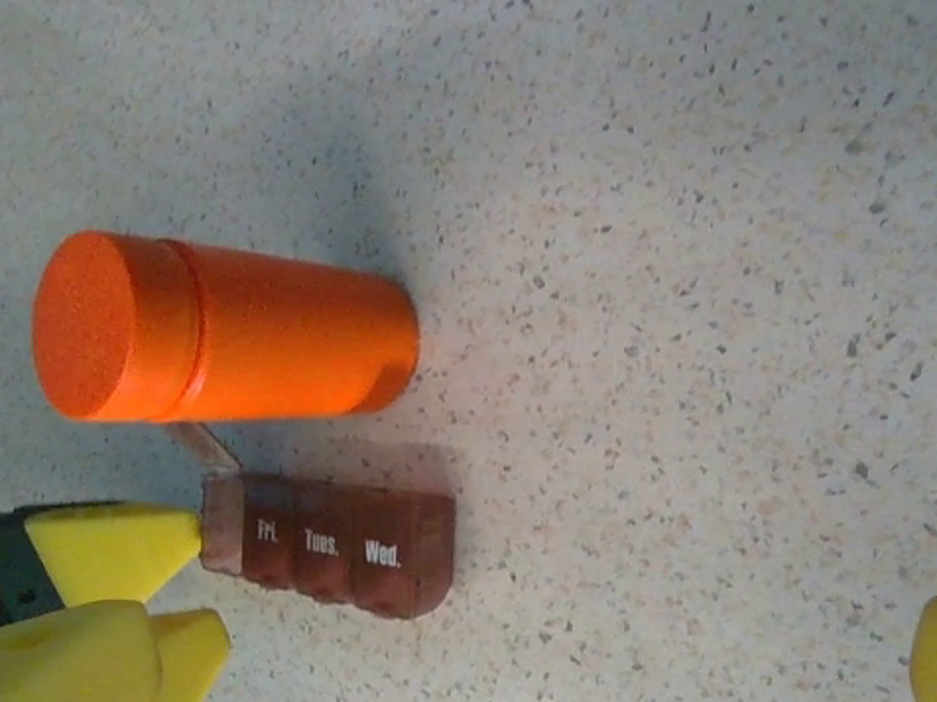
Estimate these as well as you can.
<question>Suppose I mirror this picture across its vertical axis. Would the round cap seen at (117, 303) then appear on the right or left?</question>
<answer>Right</answer>
<question>Would moving the gripper left in the camera's view bring it closer to the round cap seen at (117, 303)?</question>
<answer>Yes</answer>
<question>If the gripper's lateral error is its position minus the orange bottle seen at (152, 329)'s, with rightward positive in the camera view, is that error positive or negative?</question>
<answer>Positive</answer>
